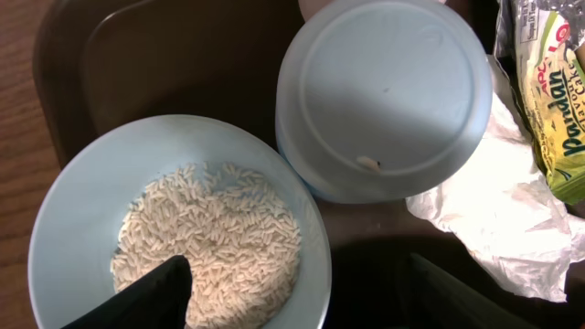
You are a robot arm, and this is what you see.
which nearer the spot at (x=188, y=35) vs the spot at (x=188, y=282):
the spot at (x=188, y=282)
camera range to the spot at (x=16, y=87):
171 mm
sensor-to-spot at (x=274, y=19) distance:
163 mm
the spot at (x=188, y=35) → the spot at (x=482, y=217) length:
182 mm
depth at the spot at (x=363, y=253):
156 mm
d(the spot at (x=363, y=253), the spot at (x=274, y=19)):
135 mm
